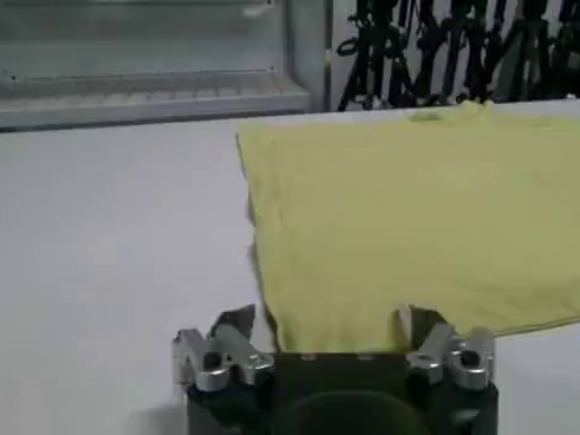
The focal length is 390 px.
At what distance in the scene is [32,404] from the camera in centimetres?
17.9

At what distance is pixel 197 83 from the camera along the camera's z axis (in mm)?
1185

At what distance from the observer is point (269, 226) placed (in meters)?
0.312

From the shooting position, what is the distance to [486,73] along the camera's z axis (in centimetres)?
140.1

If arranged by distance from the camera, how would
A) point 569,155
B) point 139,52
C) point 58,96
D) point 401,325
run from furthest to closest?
1. point 139,52
2. point 58,96
3. point 569,155
4. point 401,325

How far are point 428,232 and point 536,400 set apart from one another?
5.76 inches

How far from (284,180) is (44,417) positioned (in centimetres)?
27.4

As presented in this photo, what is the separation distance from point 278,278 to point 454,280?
0.375ft

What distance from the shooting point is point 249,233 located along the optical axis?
1.017ft

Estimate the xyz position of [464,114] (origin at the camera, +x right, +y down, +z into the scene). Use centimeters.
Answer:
(28.1, -16.6, 61.6)

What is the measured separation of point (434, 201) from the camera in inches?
13.67

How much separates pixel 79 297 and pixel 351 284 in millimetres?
169

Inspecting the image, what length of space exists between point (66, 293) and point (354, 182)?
26.2cm

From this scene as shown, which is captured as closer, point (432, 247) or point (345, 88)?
point (432, 247)

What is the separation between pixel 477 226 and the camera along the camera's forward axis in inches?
12.07

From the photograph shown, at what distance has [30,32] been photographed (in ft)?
3.873

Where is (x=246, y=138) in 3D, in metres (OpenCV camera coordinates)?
(-0.056, -0.102, 0.509)

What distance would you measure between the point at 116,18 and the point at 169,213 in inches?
44.61

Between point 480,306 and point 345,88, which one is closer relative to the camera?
point 480,306

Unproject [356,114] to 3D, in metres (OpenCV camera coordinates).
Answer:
(0.106, -0.165, 0.621)

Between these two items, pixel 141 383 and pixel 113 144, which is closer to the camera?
pixel 141 383

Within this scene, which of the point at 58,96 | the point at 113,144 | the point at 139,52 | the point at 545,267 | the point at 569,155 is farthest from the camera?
the point at 139,52

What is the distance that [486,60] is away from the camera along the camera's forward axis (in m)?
1.400
